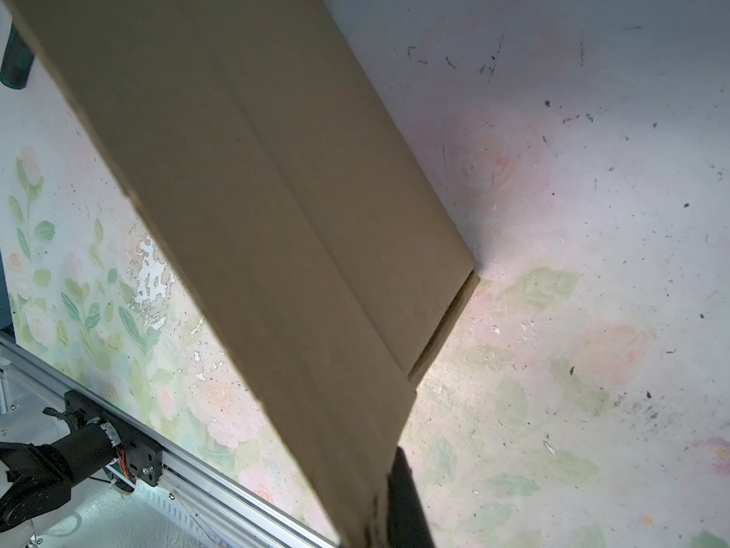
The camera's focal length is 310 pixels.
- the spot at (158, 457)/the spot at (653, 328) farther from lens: the spot at (158, 457)
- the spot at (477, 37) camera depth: 209 mm
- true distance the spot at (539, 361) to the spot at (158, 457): 511 mm
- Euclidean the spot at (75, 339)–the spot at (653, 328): 684 mm
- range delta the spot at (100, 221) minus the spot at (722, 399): 215 mm
